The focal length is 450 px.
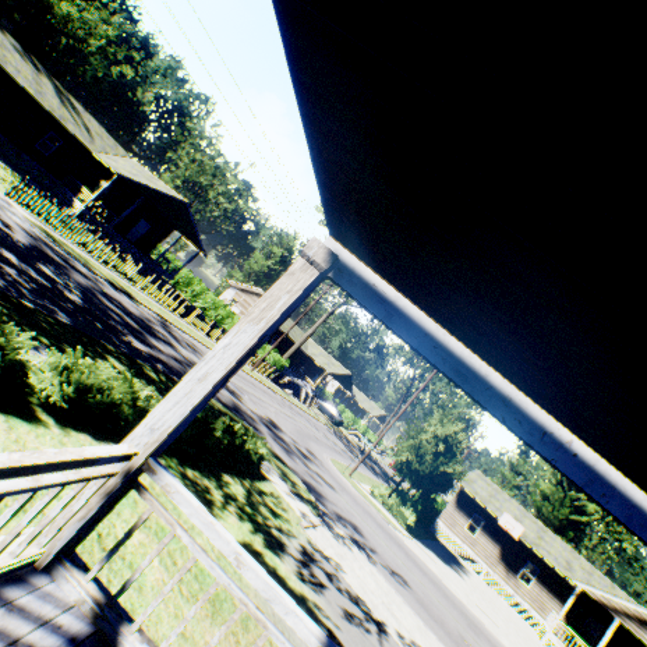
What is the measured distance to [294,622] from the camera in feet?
11.4

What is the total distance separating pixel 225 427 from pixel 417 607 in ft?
29.1

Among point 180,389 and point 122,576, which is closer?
point 180,389

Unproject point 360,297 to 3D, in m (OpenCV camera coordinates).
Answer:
(0.36, -0.24, 4.00)

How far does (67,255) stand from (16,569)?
766 inches

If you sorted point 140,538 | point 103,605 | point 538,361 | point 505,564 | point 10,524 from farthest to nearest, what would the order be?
point 505,564, point 140,538, point 10,524, point 103,605, point 538,361

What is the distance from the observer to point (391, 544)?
19.9 m

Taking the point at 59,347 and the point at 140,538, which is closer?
the point at 140,538

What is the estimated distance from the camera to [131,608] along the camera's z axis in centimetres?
559

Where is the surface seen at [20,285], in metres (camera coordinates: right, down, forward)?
(-7.80, -1.03, 12.44)

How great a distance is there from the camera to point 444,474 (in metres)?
27.6

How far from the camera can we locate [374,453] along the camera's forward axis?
6829cm

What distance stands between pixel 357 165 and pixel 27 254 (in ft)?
53.4

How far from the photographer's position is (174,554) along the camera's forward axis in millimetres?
7166

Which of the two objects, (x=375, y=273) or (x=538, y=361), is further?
(x=375, y=273)

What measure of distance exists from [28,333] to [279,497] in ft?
27.2

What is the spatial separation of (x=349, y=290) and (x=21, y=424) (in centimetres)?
584

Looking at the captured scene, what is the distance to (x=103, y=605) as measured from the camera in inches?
144

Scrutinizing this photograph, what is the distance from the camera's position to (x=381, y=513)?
80.4 feet

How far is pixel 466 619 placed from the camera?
60.6 feet

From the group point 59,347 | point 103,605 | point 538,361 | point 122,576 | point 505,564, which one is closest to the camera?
point 538,361

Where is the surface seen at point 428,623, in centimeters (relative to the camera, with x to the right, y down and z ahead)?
(333, 923, 1390)

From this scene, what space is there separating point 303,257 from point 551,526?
168 feet
